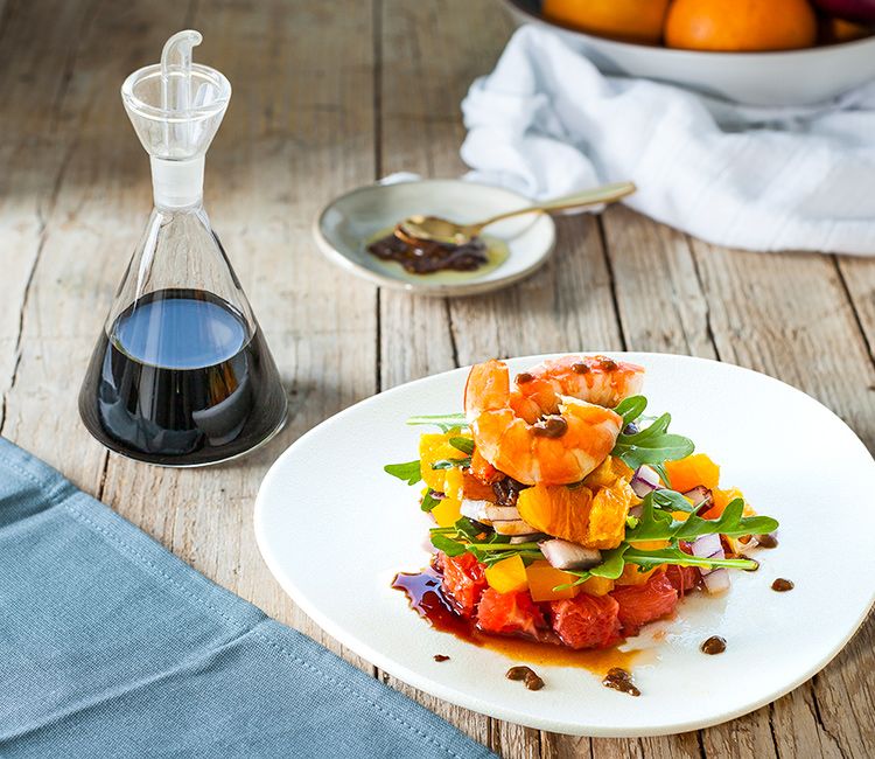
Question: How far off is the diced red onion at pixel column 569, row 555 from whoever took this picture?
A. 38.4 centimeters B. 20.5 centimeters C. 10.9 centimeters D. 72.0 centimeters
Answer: D

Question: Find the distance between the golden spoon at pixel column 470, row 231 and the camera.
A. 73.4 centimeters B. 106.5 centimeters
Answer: B

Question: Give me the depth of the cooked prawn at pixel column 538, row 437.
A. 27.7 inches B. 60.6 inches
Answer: A

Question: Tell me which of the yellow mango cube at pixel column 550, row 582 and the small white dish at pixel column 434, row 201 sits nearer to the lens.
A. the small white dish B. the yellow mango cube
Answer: B

